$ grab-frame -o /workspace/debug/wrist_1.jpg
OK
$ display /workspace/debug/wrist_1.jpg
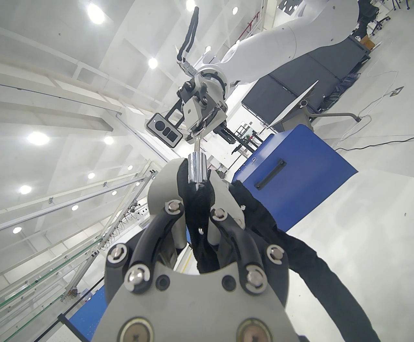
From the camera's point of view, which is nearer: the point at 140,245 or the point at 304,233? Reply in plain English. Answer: The point at 140,245, I think.
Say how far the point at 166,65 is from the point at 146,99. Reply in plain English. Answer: Around 1.31 metres, point to point.
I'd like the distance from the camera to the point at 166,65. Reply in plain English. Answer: Looks like 5.04 metres.
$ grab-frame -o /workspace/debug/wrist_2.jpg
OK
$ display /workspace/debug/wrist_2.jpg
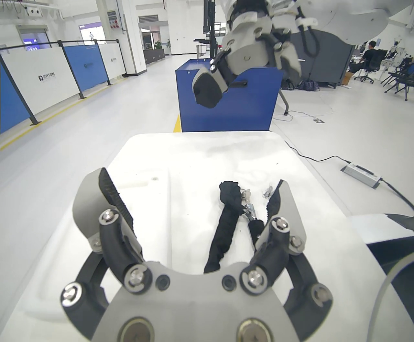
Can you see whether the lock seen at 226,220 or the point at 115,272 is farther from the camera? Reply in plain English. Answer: The lock seen at 226,220 is further.
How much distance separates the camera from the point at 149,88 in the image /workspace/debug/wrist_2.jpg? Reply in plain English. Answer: Maybe 3.82 metres.
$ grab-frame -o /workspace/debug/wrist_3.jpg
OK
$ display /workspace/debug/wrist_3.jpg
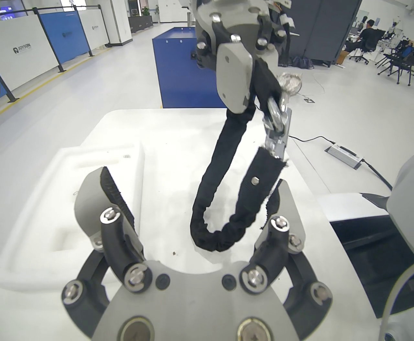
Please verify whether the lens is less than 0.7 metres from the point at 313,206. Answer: yes
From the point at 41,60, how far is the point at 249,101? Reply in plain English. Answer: Best guess: 4.50 metres.
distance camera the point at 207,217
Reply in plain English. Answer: Roughly 0.29 metres.
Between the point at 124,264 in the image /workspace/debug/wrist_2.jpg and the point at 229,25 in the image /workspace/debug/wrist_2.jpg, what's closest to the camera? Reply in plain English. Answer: The point at 124,264 in the image /workspace/debug/wrist_2.jpg is closer to the camera.
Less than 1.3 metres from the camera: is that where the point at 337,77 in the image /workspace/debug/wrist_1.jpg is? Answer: no
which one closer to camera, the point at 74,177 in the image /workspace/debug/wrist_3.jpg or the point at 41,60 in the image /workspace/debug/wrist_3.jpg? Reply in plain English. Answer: The point at 74,177 in the image /workspace/debug/wrist_3.jpg, I think.
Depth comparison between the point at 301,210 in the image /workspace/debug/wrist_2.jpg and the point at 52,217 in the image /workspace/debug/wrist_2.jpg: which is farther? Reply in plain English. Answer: The point at 52,217 in the image /workspace/debug/wrist_2.jpg, by depth.
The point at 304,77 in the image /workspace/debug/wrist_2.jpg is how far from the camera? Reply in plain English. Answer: That's 3.54 metres.
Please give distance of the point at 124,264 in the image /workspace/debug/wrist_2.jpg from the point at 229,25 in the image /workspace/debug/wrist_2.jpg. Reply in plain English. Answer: Approximately 0.34 metres.
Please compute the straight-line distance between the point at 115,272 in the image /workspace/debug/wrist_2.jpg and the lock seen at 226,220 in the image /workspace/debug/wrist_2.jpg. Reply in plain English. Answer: Around 0.25 metres, point to point.
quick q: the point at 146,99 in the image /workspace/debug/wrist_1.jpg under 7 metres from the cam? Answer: yes
